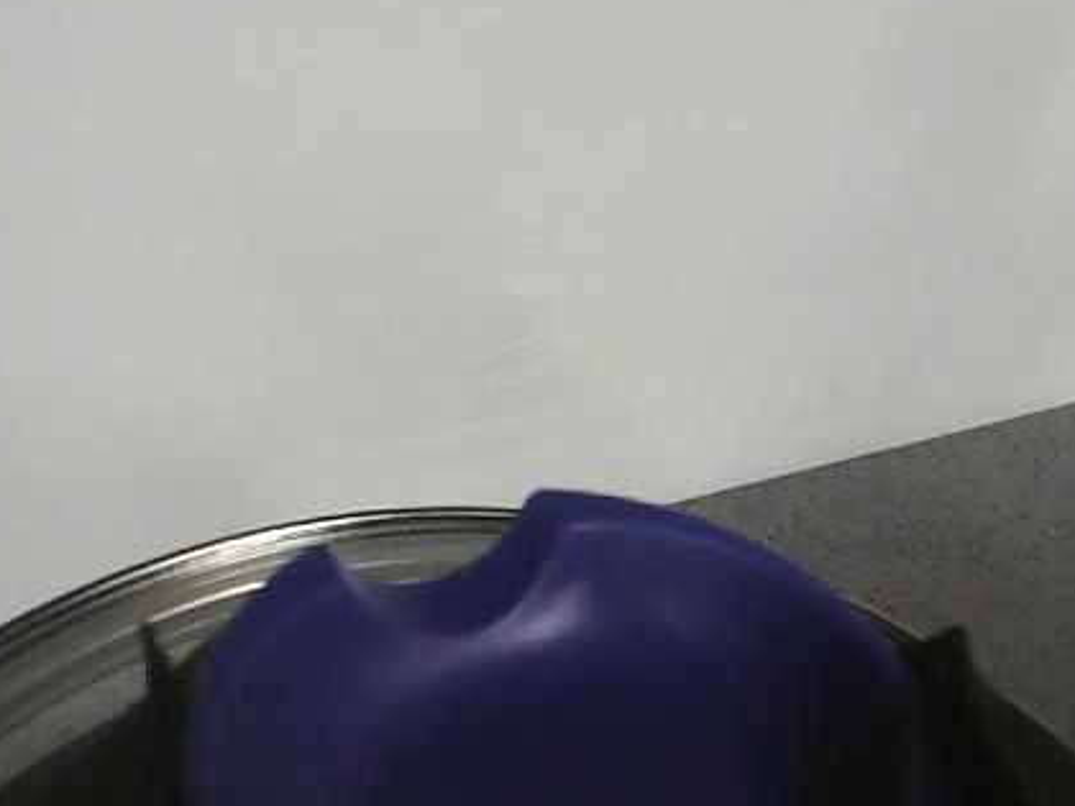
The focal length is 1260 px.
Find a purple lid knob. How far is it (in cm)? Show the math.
Pixel: (592, 781)
Edges: (185, 761), (922, 761)
Apparent size = 922 - 185 = 737 px
Actual size ~ 5.5 cm
Depth = focal length * actual size / apparent size = 1260 * 5.5 / 737 = 9.4 cm
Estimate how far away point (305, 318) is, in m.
0.376
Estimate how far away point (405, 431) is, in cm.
41.0
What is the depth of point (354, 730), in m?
0.099
